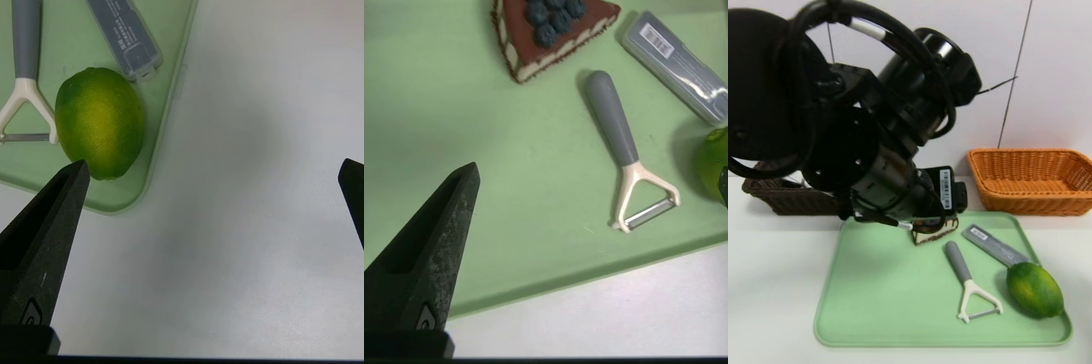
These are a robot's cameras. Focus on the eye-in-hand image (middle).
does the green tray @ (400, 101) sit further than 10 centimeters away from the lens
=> Yes
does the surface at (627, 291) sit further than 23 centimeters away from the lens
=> Yes
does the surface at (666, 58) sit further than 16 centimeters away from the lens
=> Yes
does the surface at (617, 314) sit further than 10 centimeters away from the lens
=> Yes
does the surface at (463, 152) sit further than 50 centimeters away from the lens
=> No
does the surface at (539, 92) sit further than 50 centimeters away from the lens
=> No
